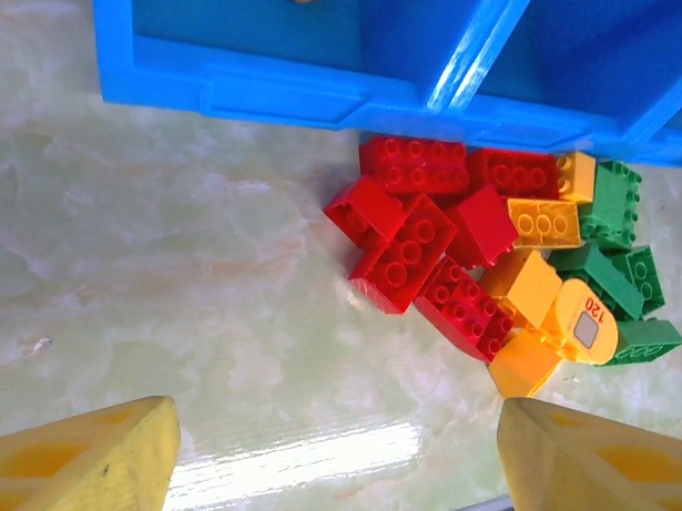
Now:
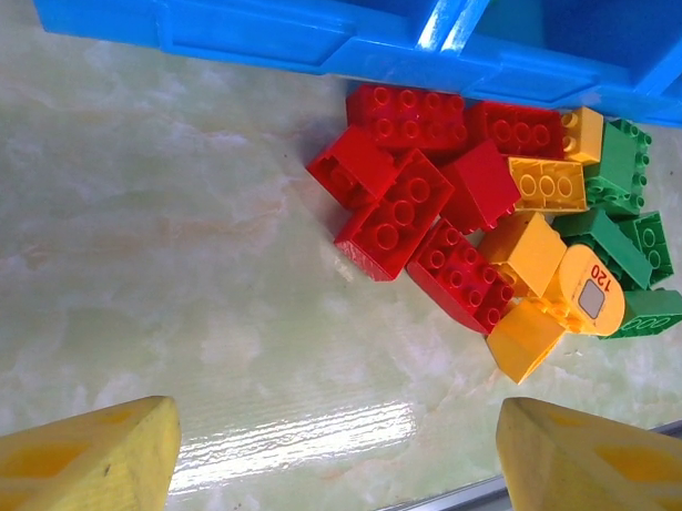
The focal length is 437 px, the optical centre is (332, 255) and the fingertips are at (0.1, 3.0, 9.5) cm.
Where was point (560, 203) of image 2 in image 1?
[556, 239]
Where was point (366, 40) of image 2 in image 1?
[379, 105]
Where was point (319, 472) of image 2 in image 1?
[334, 491]
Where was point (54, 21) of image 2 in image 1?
[114, 96]
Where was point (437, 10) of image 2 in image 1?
[443, 77]
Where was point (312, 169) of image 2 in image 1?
[329, 212]
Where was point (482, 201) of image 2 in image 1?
[483, 240]
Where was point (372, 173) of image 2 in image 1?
[383, 217]
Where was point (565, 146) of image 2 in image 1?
[559, 187]
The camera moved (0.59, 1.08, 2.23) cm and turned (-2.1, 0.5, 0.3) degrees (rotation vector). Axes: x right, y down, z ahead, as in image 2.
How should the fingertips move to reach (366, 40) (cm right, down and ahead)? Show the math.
Same point in image 1: (379, 105)
Lens distortion: small
With the camera's turn undone = (379, 105) rotated by (2.1, -0.5, -0.3) degrees = (375, 87)
Shift in y = 87 - 40 = 47 px
Pixels from centre = 87 - 255 = -168 px
Depth = (focal length * move down - pixels from centre * move ahead) / shift = (437 * 1.08 - (-168) * 2.23) / 47 = (471.96 - (-374.64)) / 47 = 846.6 / 47 = 18.0 cm
Right of the camera = (x - centre x) * depth / focal length = (366 - 332) * 18.0 / 437 = 1.4 cm
Down from the camera = (y - centre y) * depth / focal length = (40 - 255) * 18.0 / 437 = -8.9 cm
From the fingertips = (right, down, depth) - fingertips = (1.4, -8.9, 18.0) - (0.1, 3.0, 9.5) = (1.3, -11.9, 8.5) cm
Would the fingertips close on that exact spot? no
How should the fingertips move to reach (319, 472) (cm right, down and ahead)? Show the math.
Same point in image 1: (334, 491)
Lens distortion: small
With the camera's turn undone = (334, 491) rotated by (2.1, -0.5, -0.3) degrees = (331, 471)
Shift in x = 331 - 319 = 12 px
Pixels from centre = 331 - 332 = -1 px
Depth = (focal length * move right - pixels from centre * move ahead) / shift = (437 * 0.59 - (-1) * 2.23) / 12 = (257.83 - (-2.23)) / 12 = 260.06 / 12 = 21.7 cm
Right of the camera = (x - centre x) * depth / focal length = (319 - 332) * 21.7 / 437 = -0.6 cm
Down from the camera = (y - centre y) * depth / focal length = (472 - 255) * 21.7 / 437 = 10.8 cm
From the fingertips = (right, down, depth) - fingertips = (-0.6, 10.8, 21.7) - (0.1, 3.0, 9.5) = (-0.7, 7.8, 12.2) cm
Would the fingertips close on that exact spot? no
